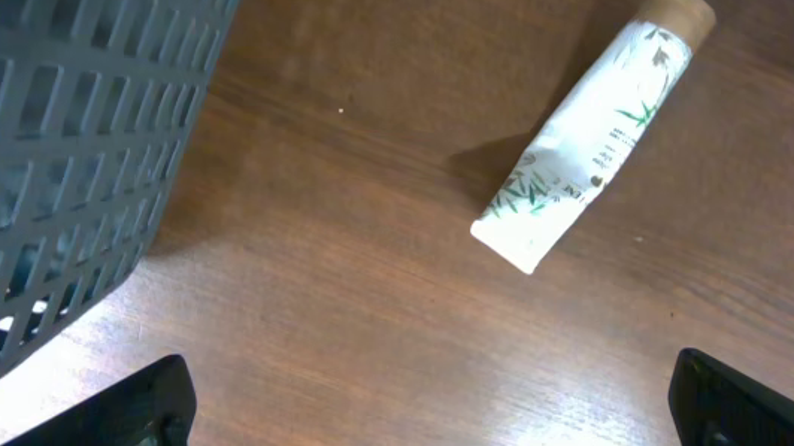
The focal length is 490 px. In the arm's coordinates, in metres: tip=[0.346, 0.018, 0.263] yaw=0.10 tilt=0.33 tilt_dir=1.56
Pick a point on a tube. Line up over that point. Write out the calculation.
Tube: at (575, 155)
Where the gripper would land: (421, 207)
Offset right in the picture ≈ 0.106 m
Offset up in the picture ≈ 0.041 m
Picture right, in the arm's axes = (cos(yaw), sin(yaw)) = (cos(0.10), sin(0.10)) = (0.995, 0.100)
Picture up, in the arm's axes = (-sin(yaw), cos(yaw)) = (-0.100, 0.995)
Move = offset right * picture right + offset up * picture up = 0.106 * (0.995, 0.100) + 0.041 * (-0.100, 0.995) = (0.101, 0.051) m
New position = tip + move = (0.346, 0.018) + (0.101, 0.051) = (0.447, 0.069) m
Distance to move = sqrt(0.101^2 + 0.051^2) = 0.113 m
Lined up before moving (within 0.02 m)? 0.113 >= 0.02, so no
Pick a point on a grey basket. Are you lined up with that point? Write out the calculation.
Grey basket: at (94, 15)
Where the gripper would land: (421, 207)
Offset right in the picture ≈ -0.123 m
Offset up in the picture ≈ 0.094 m
Picture right, in the arm's axes = (cos(yaw), sin(yaw)) = (cos(0.10), sin(0.10)) = (0.995, 0.100)
Picture up, in the arm's axes = (-sin(yaw), cos(yaw)) = (-0.100, 0.995)
Move = offset right * picture right + offset up * picture up = -0.123 * (0.995, 0.100) + 0.094 * (-0.100, 0.995) = (-0.132, 0.081) m
New position = tip + move = (0.346, 0.018) + (-0.132, 0.081) = (0.214, 0.099) m
Distance to move = sqrt((-0.132)^2 + 0.081^2) = 0.155 m
Lined up (within 0.02 m)? 0.155 >= 0.02, so no
